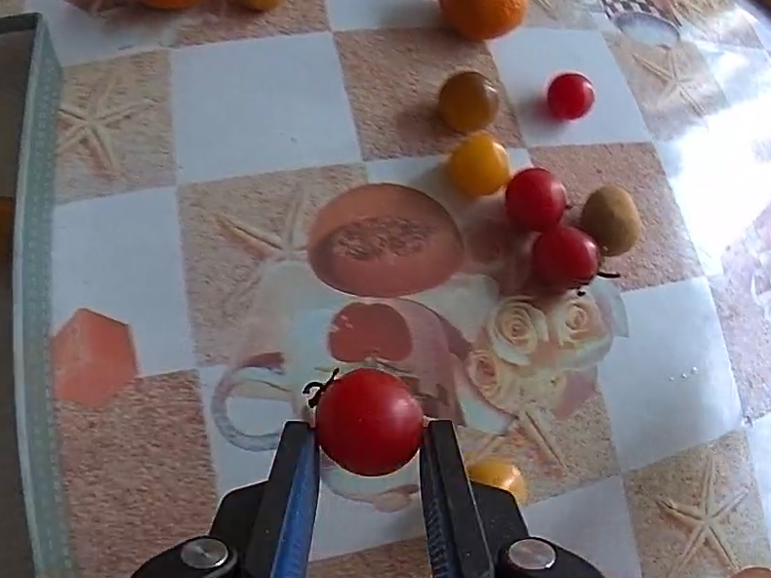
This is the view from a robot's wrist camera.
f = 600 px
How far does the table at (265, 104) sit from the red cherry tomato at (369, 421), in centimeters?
It's about 14.0 centimeters.
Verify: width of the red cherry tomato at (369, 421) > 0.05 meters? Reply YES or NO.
NO
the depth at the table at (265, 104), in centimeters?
Looks like 21.2 centimeters.
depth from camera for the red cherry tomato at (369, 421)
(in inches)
4.5 inches, roughly.
